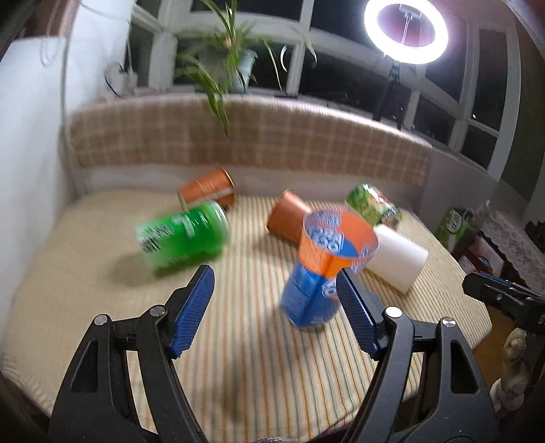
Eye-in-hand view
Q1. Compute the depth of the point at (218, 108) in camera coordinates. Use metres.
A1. 0.276 m

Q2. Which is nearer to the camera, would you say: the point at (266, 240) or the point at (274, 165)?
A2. the point at (266, 240)

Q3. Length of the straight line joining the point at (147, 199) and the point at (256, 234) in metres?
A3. 0.237 m

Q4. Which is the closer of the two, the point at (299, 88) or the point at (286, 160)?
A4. the point at (286, 160)

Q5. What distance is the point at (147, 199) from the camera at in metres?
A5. 0.369 m

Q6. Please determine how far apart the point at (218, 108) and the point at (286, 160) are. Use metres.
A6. 0.189 m

